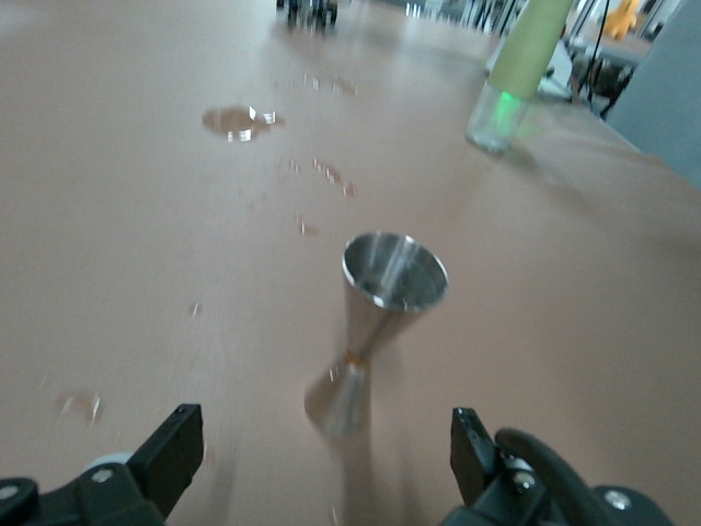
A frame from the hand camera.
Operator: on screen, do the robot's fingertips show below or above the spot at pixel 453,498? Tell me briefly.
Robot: The robot's fingertips appear above the spot at pixel 453,498 in the photo.
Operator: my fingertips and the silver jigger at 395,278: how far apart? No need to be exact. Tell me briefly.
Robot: The silver jigger at 395,278 sits 3 in from the gripper's fingertips.
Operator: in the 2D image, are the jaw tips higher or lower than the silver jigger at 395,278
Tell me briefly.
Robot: In the 2D image, the jaw tips appear lower than the silver jigger at 395,278.
